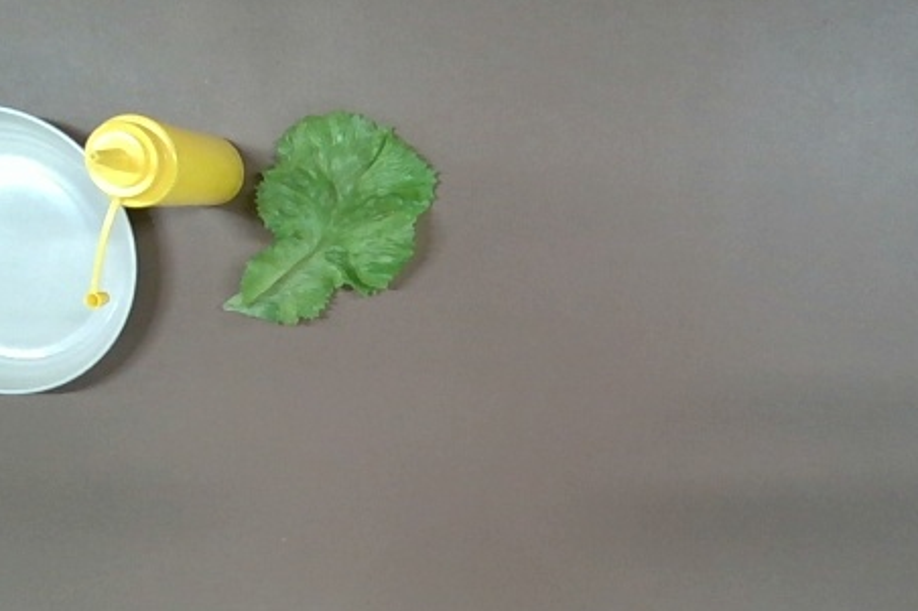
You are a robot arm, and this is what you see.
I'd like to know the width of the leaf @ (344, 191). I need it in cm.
11.0 cm

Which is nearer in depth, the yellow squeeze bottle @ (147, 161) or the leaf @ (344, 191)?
The yellow squeeze bottle

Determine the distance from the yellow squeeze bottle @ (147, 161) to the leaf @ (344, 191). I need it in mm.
157 mm

